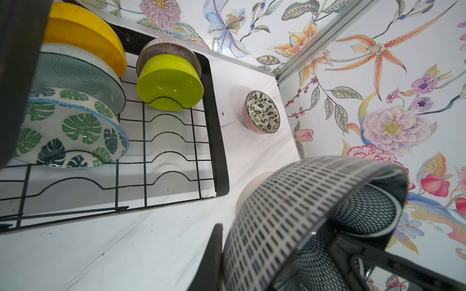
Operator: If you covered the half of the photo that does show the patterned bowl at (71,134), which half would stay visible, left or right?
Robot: right
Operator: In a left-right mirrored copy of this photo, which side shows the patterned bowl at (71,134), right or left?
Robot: right
